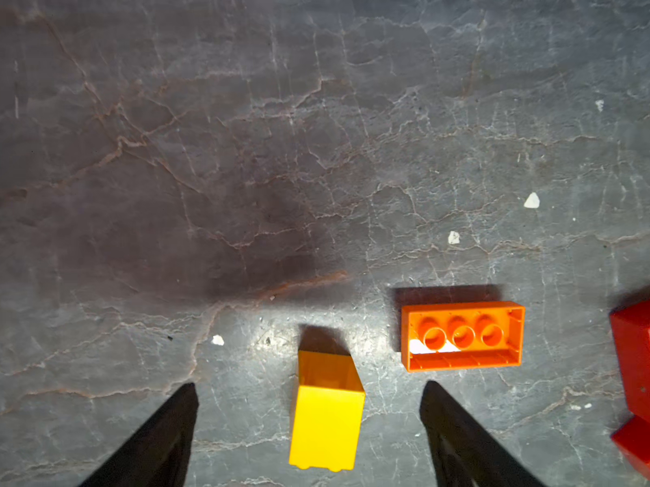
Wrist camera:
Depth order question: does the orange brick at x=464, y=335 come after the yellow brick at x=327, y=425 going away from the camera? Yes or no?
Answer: Yes.
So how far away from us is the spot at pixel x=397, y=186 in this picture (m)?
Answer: Around 0.153 m.
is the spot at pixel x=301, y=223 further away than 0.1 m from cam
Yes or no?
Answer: Yes.
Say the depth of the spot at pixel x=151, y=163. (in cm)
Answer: About 13.7 cm from the camera.
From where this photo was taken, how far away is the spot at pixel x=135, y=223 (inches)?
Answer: 5.5 in or so.
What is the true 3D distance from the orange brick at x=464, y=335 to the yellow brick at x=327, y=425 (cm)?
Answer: That's roughly 8.7 cm.
